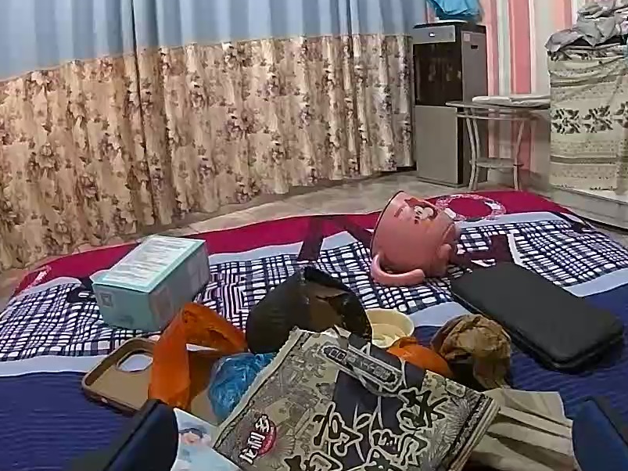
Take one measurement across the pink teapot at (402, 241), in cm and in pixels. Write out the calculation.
Physical size ≈ 7.8 cm
Endpoints: (375, 231), (450, 260)
Apparent size = sqrt((450 - 375)^2 + (260 - 231)^2) = 80 px
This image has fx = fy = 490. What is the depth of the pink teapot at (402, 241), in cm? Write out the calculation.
Distance from the camera = focal length * physical size / apparent size = 490 * 7.8 / 80 = 47.8 cm
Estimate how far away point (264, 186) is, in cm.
271.3
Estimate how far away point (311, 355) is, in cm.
26.1
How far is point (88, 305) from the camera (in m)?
0.436
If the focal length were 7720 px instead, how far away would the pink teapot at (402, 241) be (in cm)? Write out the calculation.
Distance from the camera = focal length * physical size / apparent size = 7720 * 7.8 / 80 = 752.7 cm
